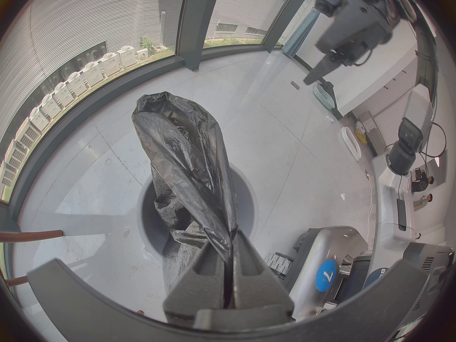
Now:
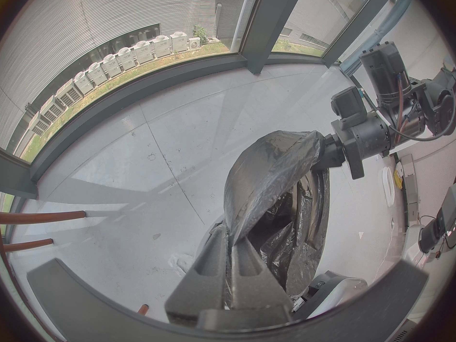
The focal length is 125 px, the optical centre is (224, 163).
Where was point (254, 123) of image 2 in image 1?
hidden
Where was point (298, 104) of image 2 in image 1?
[238, 88]
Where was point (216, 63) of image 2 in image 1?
[155, 68]
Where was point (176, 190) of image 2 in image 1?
[135, 185]
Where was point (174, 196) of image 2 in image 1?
[134, 191]
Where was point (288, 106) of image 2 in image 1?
[229, 91]
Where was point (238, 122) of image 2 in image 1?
hidden
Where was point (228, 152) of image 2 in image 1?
hidden
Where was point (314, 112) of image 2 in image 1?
[256, 92]
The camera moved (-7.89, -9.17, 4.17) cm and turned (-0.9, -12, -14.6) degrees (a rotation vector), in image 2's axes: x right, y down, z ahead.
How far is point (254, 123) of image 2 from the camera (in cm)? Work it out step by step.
Match in image 1: hidden, so can't triangulate
Estimated depth ≈ 54.5 cm
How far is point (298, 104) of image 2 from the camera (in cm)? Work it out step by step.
Match in image 1: (238, 88)
Lens distortion: too large to triangulate
Estimated depth ≈ 65.8 cm
